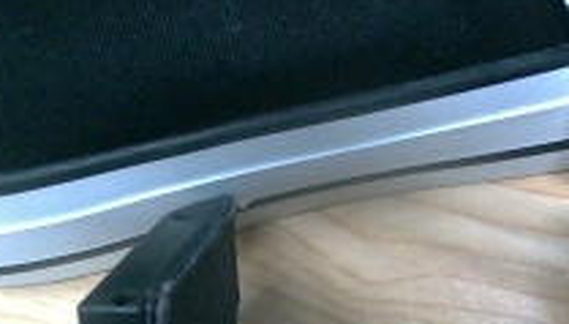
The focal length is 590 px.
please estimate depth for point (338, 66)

approximately 91 mm

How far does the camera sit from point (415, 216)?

approximately 115 mm

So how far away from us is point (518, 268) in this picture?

approximately 106 mm

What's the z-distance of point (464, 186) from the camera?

approximately 118 mm

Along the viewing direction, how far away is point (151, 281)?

approximately 67 mm

